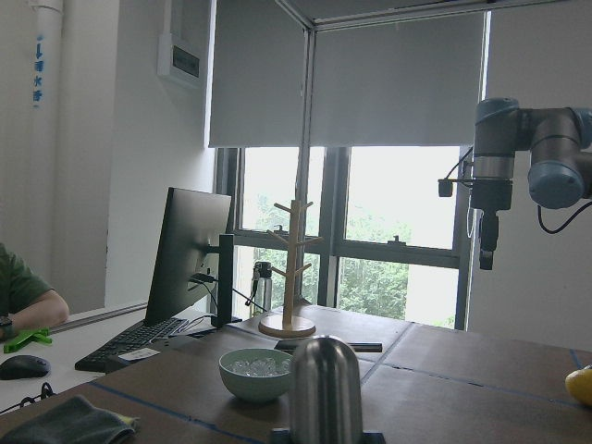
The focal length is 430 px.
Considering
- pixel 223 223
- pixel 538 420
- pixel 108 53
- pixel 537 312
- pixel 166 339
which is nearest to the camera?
pixel 538 420

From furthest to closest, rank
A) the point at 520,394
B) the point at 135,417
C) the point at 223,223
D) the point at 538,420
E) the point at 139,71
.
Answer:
1. the point at 139,71
2. the point at 223,223
3. the point at 520,394
4. the point at 538,420
5. the point at 135,417

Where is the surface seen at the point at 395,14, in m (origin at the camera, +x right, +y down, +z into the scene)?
(0.300, -0.638, 1.304)

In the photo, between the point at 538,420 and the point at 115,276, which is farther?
the point at 115,276

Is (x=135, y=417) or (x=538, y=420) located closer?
(x=135, y=417)

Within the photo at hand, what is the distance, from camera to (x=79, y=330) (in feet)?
4.364

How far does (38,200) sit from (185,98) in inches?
44.02

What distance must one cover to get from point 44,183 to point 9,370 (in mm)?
1715

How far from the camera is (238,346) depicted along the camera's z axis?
38.55 inches

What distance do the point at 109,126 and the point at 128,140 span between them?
0.466 feet

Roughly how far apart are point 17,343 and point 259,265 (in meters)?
0.703

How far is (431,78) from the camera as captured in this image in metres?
2.534

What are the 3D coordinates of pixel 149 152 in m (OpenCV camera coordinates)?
(-0.889, -0.438, 2.602)

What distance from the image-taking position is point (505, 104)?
0.820m

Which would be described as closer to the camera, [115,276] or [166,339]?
[166,339]

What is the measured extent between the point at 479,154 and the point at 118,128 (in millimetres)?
2058

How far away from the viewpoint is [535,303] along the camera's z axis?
216.9 centimetres

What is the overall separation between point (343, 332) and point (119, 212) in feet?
5.629

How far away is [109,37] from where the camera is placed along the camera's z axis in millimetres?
2301

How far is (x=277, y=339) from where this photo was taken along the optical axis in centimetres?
104.9

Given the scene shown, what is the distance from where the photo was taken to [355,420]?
0.474 feet

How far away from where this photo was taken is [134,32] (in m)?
2.433

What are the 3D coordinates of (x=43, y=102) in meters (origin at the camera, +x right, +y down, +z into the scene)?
(-1.399, -0.676, 2.369)
